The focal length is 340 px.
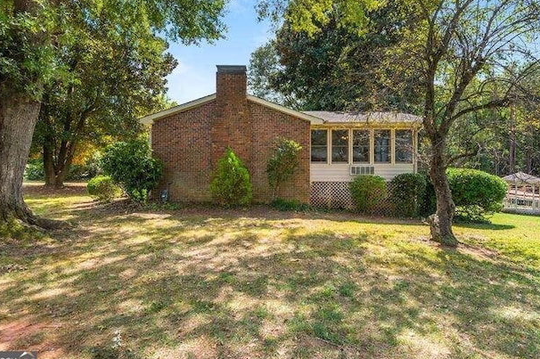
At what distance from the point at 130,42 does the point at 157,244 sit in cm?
944

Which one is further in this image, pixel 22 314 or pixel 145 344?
pixel 22 314

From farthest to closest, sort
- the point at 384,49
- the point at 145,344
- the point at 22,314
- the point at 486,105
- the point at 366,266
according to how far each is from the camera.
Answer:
1. the point at 384,49
2. the point at 486,105
3. the point at 366,266
4. the point at 22,314
5. the point at 145,344

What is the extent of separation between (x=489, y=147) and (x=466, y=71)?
5.55ft

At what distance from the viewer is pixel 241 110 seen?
12540mm

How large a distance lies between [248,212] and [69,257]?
630 cm

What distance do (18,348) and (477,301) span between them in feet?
16.7

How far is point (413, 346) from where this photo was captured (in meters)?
3.19

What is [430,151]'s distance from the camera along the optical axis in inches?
307

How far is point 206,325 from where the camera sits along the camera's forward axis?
135 inches

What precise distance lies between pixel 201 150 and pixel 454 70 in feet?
27.7

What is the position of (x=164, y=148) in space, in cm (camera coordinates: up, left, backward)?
(116, 393, -1269)

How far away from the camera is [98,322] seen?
11.3 ft

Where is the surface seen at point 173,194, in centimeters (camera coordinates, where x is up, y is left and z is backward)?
(-57, 363, -1280)

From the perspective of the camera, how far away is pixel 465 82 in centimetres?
723

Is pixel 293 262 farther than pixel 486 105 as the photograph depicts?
No

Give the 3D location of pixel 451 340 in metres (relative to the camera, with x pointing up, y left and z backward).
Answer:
(-1.57, -1.76, -3.35)

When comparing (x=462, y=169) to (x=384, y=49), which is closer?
(x=384, y=49)

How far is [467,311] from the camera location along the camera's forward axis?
162 inches

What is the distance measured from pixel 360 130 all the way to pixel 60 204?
1192cm

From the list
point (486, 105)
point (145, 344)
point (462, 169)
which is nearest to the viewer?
point (145, 344)

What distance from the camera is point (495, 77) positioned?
22.9ft

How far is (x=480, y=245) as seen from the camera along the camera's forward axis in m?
8.03
